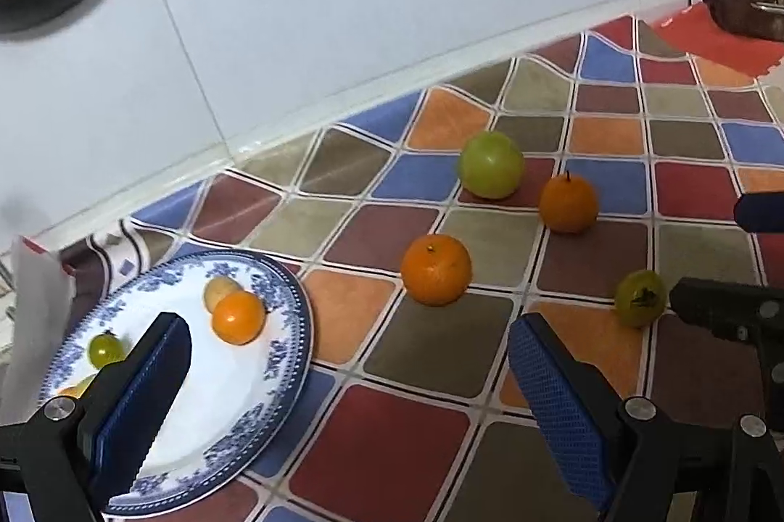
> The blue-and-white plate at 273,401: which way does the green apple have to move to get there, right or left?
Left
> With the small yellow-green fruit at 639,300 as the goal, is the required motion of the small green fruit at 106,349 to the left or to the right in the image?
Right
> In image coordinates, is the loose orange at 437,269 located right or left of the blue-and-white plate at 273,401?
Right
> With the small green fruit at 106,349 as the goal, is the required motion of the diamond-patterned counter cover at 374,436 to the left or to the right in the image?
Left
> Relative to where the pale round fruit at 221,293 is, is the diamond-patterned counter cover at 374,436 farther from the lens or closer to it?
Closer
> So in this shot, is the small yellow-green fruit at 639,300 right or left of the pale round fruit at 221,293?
Right
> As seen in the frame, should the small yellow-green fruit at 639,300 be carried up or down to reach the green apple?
Up
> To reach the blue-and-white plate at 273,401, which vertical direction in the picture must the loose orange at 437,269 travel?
Down
